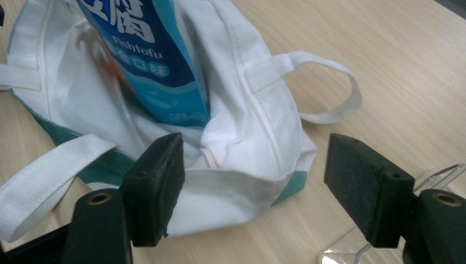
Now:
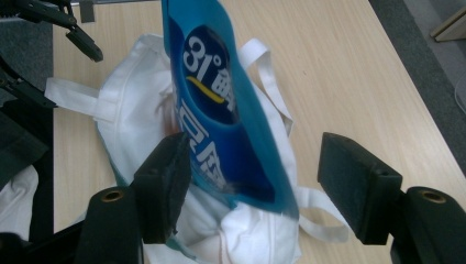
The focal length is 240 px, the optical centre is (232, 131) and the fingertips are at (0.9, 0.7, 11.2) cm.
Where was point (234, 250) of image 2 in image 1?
[225, 159]
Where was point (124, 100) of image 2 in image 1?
[48, 65]
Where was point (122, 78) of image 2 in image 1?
[35, 39]
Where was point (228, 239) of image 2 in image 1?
[214, 152]
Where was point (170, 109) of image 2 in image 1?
[99, 47]
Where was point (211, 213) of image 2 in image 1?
[190, 143]
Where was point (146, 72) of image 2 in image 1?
[60, 22]
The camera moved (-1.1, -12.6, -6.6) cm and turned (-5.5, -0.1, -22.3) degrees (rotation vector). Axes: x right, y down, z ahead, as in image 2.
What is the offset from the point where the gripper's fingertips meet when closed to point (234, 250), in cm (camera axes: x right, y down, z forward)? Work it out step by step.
Match in image 1: (225, 159)
Lens distortion: small
Without the rotation = (225, 159) rotated by (5.5, 0.1, 22.3) degrees = (220, 132)
Shift in y = 132 - 250 = -118 px
Pixels from centre = 132 - 131 = 1 px
Depth = (focal length * move down - pixels from centre * move ahead) / shift = (240 * (-12.6) - 1 * (-6.6)) / (-118) = (-3024 - (-6.6)) / (-118) = -3017.4 / (-118) = 25.6 cm
Right of the camera = (x - centre x) * depth / focal length = (234 - 232) * 25.6 / 240 = 0.2 cm
Down from the camera = (y - centre y) * depth / focal length = (250 - 131) * 25.6 / 240 = 12.7 cm
Offset = (right, down, depth) - fingertips = (0.2, 12.7, 25.6) - (0.9, 0.7, 11.2) = (-0.7, 12.0, 14.4) cm
Is that point where the fingertips would close? no
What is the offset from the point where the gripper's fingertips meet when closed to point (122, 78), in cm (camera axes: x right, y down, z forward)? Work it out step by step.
Match in image 1: (35, 39)
Lens distortion: small
Without the rotation = (35, 39) rotated by (5.5, 0.1, 22.3) degrees = (81, -61)
Shift in y = -61 - 78 = -139 px
Pixels from centre = -61 - 131 = -192 px
Depth = (focal length * move down - pixels from centre * move ahead) / shift = (240 * (-12.6) - (-192) * (-6.6)) / (-139) = (-3024 - 1267.2) / (-139) = -4291.2 / (-139) = 30.9 cm
Right of the camera ≈ -14.3 cm
Down from the camera ≈ -6.9 cm
Offset = (right, down, depth) - fingertips = (-14.3, -6.9, 30.9) - (0.9, 0.7, 11.2) = (-15.2, -7.6, 19.7) cm
Is that point where the fingertips would close? no
